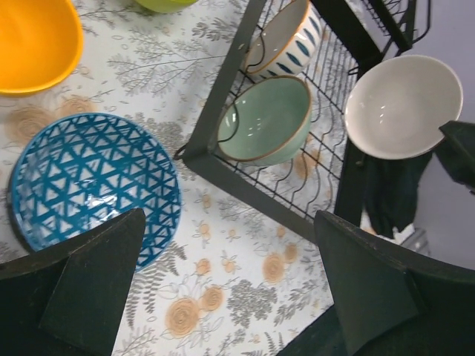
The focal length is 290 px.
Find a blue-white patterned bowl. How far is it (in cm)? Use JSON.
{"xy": [93, 167], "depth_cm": 24.0}
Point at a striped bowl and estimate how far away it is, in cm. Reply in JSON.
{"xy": [284, 48], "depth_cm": 33.0}
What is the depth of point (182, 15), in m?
0.367
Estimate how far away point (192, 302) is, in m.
0.325
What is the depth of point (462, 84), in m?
0.617
